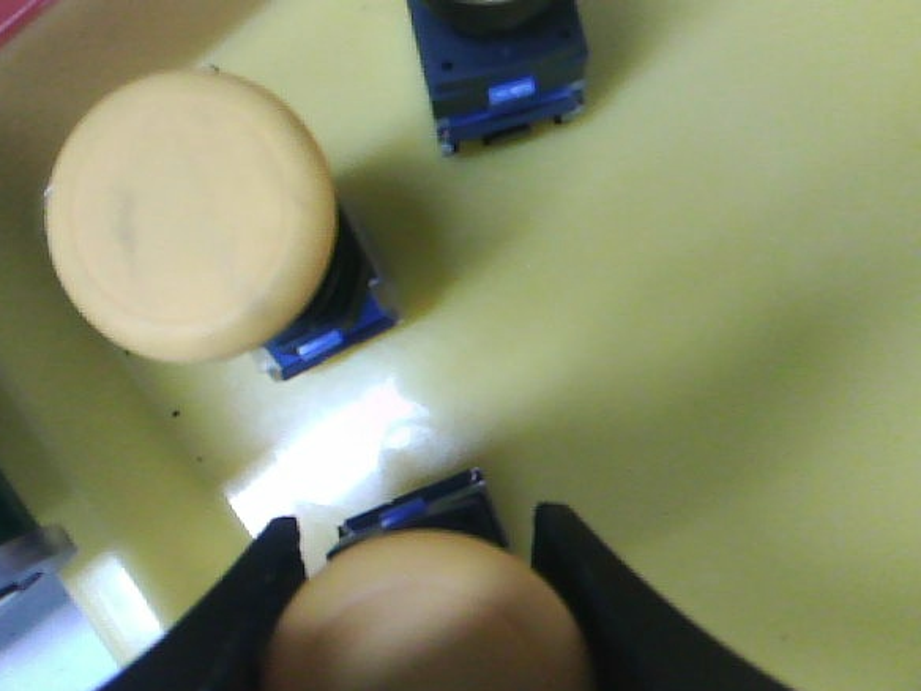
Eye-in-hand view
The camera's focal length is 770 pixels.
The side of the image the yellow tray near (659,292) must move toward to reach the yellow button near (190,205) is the left.
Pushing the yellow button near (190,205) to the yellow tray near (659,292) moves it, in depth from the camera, farther
